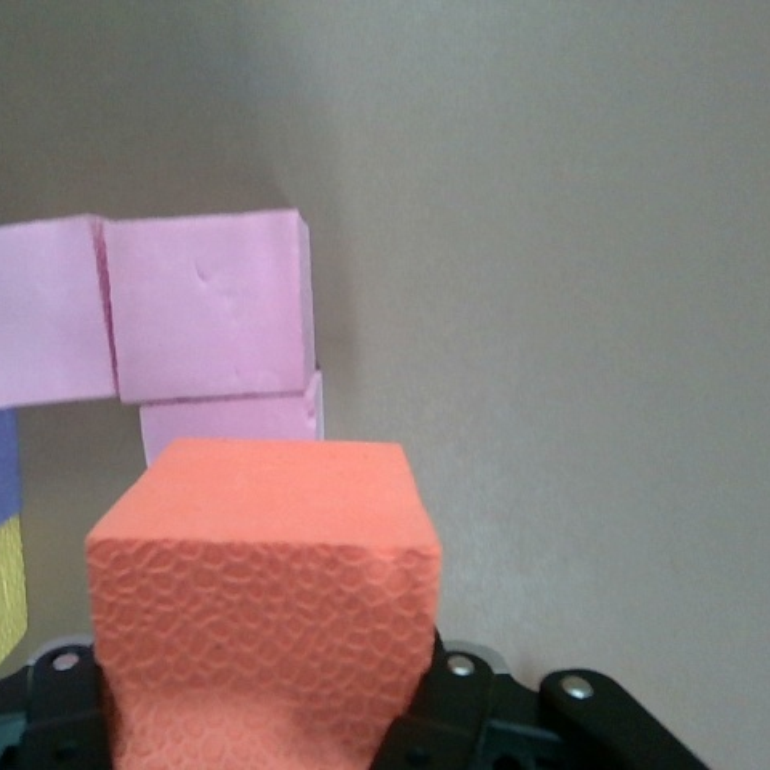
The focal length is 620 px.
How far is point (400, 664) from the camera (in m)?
0.109
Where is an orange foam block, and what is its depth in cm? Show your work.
Location: (267, 570)
Endpoints: (92, 604), (435, 604)
Apparent size = 435 − 92 = 343 px
True size ≈ 5.9 cm
Depth = focal length × true size / apparent size = 620 × 5.9 / 343 = 10.7 cm
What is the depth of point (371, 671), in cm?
10.9
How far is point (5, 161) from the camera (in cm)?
25.3
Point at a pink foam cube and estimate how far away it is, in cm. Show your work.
Location: (212, 316)
Endpoints: (205, 216), (219, 395)
Apparent size = √((219 − 205)² + (395 − 216)²) = 180 px
True size ≈ 5.7 cm
Depth = focal length × true size / apparent size = 620 × 5.7 / 180 = 19.6 cm
